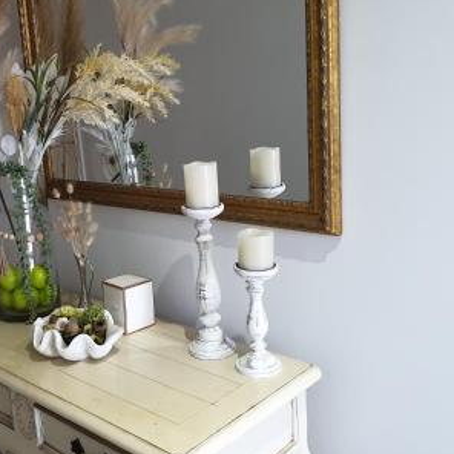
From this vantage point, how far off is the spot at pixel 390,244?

1.65 metres

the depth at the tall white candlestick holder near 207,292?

1.81 metres

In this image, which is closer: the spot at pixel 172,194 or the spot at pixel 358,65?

The spot at pixel 358,65

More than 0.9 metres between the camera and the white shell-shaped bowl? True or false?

True

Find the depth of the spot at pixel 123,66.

1.95 metres

